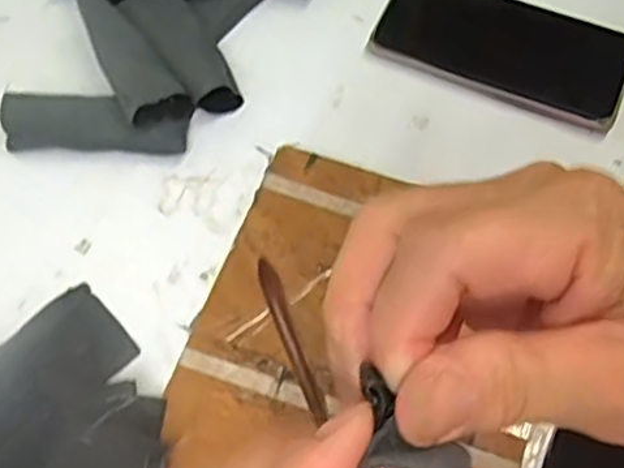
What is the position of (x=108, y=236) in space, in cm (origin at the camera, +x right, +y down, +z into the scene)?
(-11.5, 0.1, 45.0)

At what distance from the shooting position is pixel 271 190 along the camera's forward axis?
443 millimetres

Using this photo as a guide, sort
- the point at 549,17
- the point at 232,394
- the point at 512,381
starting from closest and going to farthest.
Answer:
the point at 512,381
the point at 232,394
the point at 549,17

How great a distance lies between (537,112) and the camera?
46.4 cm

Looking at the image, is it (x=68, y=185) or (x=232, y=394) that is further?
(x=68, y=185)

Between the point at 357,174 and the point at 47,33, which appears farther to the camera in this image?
the point at 47,33

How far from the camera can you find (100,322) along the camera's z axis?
42.3cm

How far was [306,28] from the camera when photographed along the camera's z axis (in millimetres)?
508

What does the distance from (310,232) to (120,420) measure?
0.447 ft

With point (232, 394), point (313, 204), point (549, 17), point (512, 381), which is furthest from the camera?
point (549, 17)

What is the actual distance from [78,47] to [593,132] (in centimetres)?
32.2

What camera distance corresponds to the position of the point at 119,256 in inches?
17.53

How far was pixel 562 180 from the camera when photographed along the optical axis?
16.6 cm

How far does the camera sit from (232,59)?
19.50 inches

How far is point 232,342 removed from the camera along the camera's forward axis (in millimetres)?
405

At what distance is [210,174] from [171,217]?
1.37 inches

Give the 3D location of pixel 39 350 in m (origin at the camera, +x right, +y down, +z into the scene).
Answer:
(-0.138, 0.059, 0.412)

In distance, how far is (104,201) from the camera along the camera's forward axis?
45.8cm

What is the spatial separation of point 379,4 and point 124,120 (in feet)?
0.62

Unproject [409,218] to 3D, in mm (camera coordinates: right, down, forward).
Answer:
(24, -4, 184)

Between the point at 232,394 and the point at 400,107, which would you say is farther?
the point at 400,107

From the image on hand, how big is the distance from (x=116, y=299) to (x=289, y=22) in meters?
0.21

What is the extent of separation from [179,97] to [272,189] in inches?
3.06
